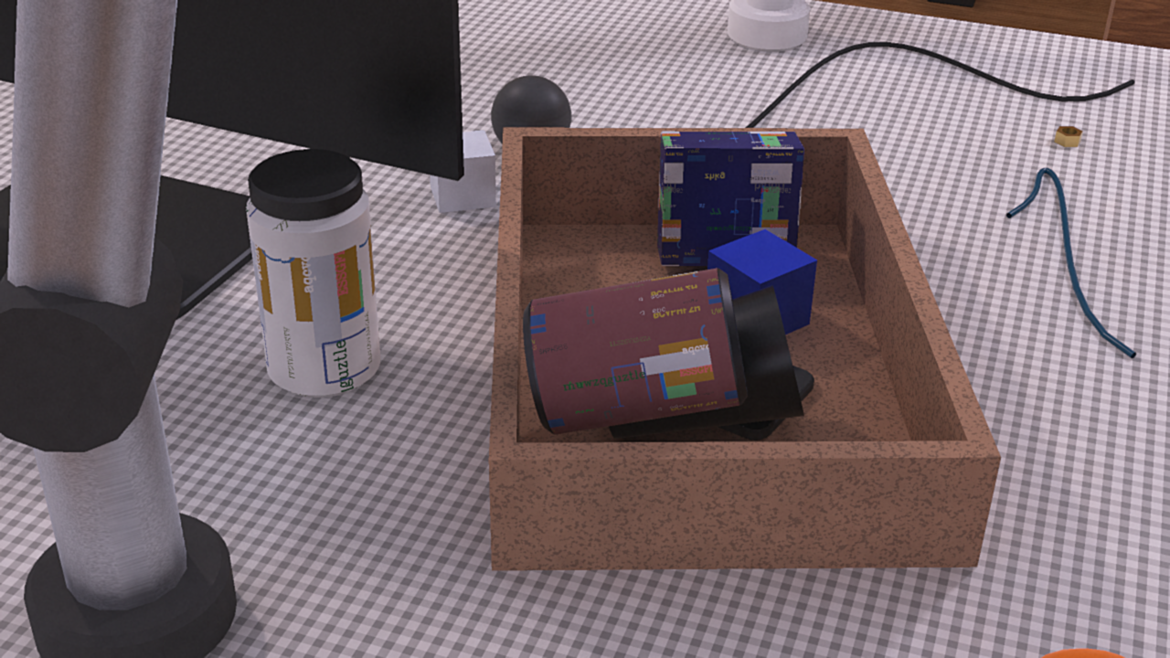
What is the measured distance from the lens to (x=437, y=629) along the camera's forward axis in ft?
2.45

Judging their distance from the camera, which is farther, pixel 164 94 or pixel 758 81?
pixel 758 81

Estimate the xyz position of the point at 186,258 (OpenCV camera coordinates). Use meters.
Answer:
(-0.277, -0.049, 1.026)

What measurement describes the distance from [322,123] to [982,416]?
439 millimetres

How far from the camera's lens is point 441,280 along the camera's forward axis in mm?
1026

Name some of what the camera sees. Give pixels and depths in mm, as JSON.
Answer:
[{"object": "block", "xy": [473, 181], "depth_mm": 1098}, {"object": "box", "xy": [726, 190], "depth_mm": 1007}]

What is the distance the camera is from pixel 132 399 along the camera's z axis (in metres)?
0.62

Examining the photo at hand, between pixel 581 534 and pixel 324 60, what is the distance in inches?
13.38

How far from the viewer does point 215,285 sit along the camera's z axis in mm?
1006

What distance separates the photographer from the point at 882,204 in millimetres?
971

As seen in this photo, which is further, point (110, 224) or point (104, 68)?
point (110, 224)

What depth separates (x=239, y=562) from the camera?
30.92 inches

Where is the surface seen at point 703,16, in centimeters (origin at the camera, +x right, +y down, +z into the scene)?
(11.5, -30.4, 143.9)

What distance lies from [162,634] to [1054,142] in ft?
2.76

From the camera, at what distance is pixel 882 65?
1348 mm

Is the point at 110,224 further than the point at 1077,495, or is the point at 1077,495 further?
the point at 1077,495

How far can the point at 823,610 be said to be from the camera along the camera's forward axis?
0.76 metres

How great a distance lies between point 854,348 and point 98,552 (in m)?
0.49
